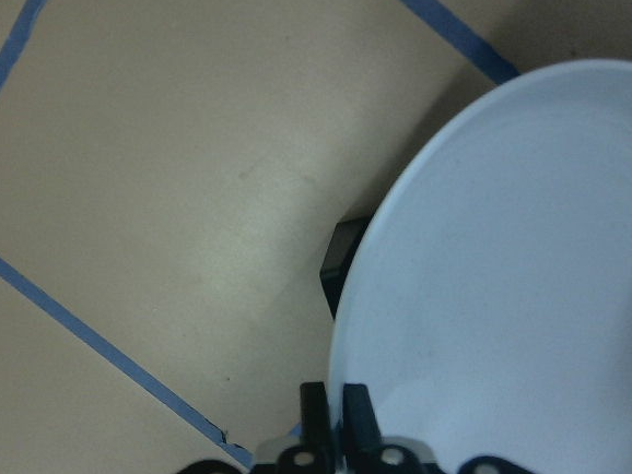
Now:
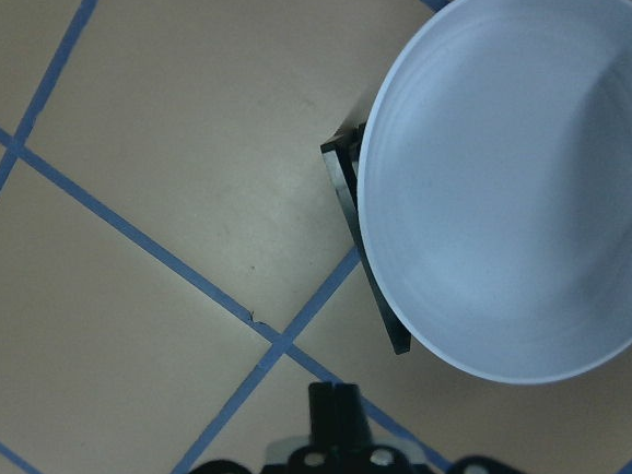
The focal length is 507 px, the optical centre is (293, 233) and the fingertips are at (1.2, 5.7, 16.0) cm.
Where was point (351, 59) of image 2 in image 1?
[365, 127]
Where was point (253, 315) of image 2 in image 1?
[226, 435]
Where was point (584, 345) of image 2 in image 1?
out of view
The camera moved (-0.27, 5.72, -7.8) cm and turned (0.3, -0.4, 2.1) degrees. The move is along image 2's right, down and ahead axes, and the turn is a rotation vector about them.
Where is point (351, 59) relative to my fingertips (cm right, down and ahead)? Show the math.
Match in image 1: (365, 127)
Lens distortion: small
Corrected for the turn = (365, 127) rotated by (-0.3, 0.4, -2.1) degrees = (365, 127)
Disparity in y = 127 - 59 = 68 px
Pixels from centre = 127 - 233 = -106 px
Depth = (focal length · move down - pixels from centre · move ahead) / disparity = (507 · 5.72 - (-106) · (-7.8)) / 68 = (2900.04 - 826.8) / 68 = 2073.24 / 68 = 30.5 cm
Right of the camera = (x - centre x) · depth / focal length = (351 - 293) · 30.5 / 507 = 3.5 cm
Down from the camera = (y - centre y) · depth / focal length = (59 - 233) · 30.5 / 507 = -10.5 cm
Offset = (right, down, depth) - fingertips = (3.5, -10.5, 30.5) - (1.2, 5.7, 16.0) = (2.3, -16.2, 14.5) cm
Is that point where the fingertips would close? no
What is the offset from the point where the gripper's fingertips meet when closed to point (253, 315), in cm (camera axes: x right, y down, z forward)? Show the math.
Match in image 1: (226, 435)
Lens distortion: small
Corrected for the turn = (226, 435) rotated by (-0.3, 0.4, -2.1) degrees = (237, 440)
Disparity in y = 440 - 315 = 125 px
Pixels from centre = 440 - 233 = 207 px
Depth = (focal length · move down - pixels from centre · move ahead) / disparity = (507 · 5.72 - 207 · (-7.8)) / 125 = (2900.04 - (-1614.6)) / 125 = 4514.64 / 125 = 36.1 cm
Right of the camera = (x - centre x) · depth / focal length = (253 - 293) · 36.1 / 507 = -2.8 cm
Down from the camera = (y - centre y) · depth / focal length = (315 - 233) · 36.1 / 507 = 5.8 cm
Offset = (right, down, depth) - fingertips = (-2.8, 5.8, 36.1) - (1.2, 5.7, 16.0) = (-4.0, 0.1, 20.1) cm
Is that point where the fingertips would close? no
